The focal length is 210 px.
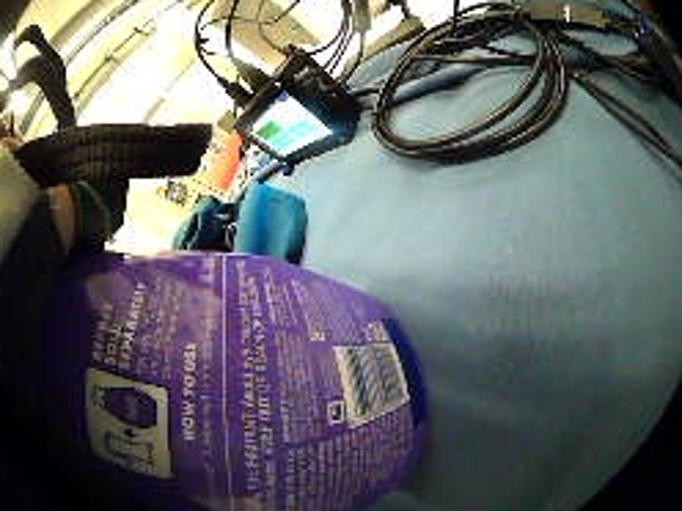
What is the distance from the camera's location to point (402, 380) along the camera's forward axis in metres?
0.084

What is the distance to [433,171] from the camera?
4.80 inches

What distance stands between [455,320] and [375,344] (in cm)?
3.9

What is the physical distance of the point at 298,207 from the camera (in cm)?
20.5

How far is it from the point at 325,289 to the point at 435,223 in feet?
0.232

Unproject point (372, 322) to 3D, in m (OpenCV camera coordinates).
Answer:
(0.014, 0.030, 0.094)

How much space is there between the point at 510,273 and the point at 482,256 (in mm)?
15

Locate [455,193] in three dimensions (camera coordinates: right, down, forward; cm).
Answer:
(6.5, -3.3, 10.8)

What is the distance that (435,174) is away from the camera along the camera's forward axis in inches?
4.73

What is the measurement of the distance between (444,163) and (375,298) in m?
0.093

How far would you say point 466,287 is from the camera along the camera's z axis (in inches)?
3.61

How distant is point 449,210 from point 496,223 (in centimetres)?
2.7

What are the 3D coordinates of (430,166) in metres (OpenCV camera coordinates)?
(0.059, -0.057, 0.124)

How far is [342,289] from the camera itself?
99 mm

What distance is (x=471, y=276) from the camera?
9.1cm

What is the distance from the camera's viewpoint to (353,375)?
70 millimetres

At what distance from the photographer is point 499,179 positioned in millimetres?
91

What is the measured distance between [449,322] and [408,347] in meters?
0.023
